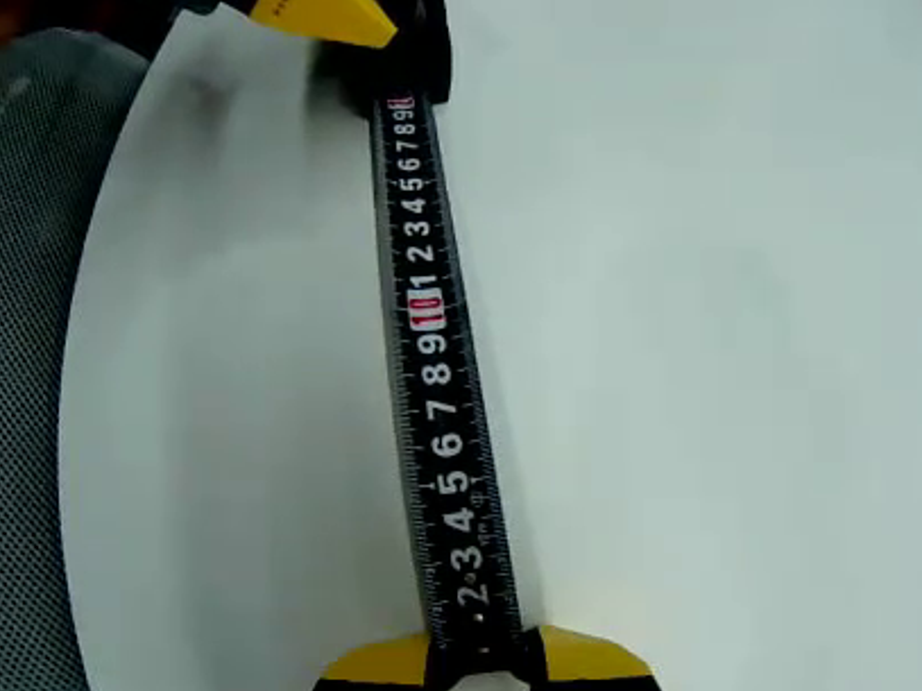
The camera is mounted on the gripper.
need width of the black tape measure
2.4 centimeters.
